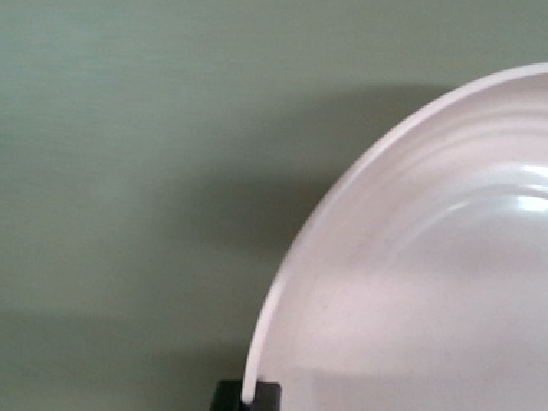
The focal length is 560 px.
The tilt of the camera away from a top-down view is 7 deg.
